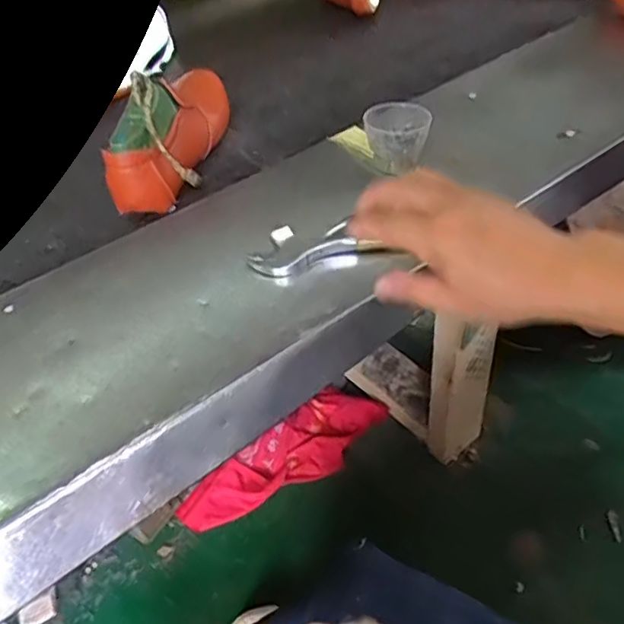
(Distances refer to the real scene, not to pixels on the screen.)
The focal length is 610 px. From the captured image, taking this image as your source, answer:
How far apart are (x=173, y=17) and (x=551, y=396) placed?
3.248 ft

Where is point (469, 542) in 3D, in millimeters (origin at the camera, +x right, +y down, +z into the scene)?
(272, 397, 1049)

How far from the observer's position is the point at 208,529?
1093 millimetres

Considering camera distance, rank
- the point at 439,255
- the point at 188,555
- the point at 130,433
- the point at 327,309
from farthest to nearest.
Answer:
the point at 188,555
the point at 327,309
the point at 130,433
the point at 439,255

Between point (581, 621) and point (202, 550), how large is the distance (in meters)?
0.62

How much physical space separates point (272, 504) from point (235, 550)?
102 mm

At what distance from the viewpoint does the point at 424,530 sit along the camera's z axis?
1.07 metres

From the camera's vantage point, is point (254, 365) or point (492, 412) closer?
point (254, 365)

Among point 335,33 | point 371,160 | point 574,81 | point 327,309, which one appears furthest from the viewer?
point 335,33

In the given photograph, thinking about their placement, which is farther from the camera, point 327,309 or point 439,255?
point 327,309

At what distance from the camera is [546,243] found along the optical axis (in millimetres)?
369

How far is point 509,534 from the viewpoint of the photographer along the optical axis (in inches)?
41.24

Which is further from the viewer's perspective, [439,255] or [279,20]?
[279,20]

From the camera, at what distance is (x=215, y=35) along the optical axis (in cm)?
99.8

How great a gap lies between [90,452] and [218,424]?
8.5cm

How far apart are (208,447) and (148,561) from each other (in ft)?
2.50

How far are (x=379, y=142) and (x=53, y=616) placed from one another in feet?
3.07

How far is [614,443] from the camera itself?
3.711 ft

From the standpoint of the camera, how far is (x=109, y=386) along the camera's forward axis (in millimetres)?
442

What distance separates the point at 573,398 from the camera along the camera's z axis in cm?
118.4

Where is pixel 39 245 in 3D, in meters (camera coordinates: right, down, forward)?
(-0.291, -0.071, 0.652)

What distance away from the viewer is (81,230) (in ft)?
2.16

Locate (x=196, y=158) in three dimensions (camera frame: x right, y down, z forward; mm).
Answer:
(-132, -176, 699)
